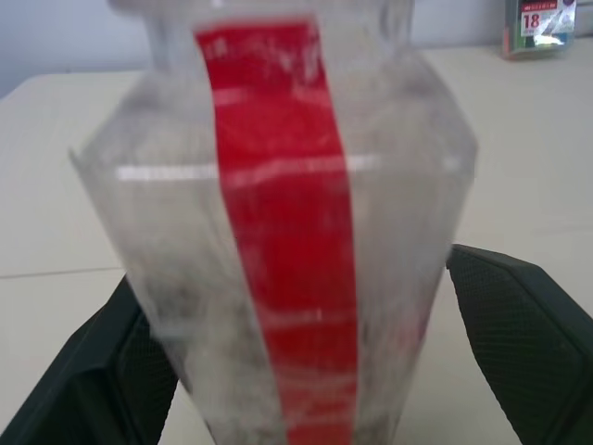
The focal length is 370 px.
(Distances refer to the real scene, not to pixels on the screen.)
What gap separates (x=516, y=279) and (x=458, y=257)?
21 mm

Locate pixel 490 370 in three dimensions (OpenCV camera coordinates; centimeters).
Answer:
(4.1, 3.1, 7.7)

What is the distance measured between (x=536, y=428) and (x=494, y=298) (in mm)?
24

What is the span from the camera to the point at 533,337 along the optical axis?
6.5 centimetres

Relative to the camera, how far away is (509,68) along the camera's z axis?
0.488 meters

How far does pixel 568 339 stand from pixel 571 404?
0.011m

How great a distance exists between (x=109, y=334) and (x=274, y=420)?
37 mm

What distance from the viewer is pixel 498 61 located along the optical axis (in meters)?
0.509

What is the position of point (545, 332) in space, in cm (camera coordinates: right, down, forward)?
(4.3, 1.9, 6.3)

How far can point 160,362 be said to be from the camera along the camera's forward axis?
0.071 m

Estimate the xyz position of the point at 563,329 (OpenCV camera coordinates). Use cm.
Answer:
(4.4, 1.8, 6.0)

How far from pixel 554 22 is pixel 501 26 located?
9.5 centimetres

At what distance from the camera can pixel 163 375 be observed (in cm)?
7.1

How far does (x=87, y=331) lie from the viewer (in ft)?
0.210

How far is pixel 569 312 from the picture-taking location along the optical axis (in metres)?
0.063

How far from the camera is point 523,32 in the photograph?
48.3 centimetres

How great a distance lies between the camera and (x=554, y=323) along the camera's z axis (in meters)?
0.061
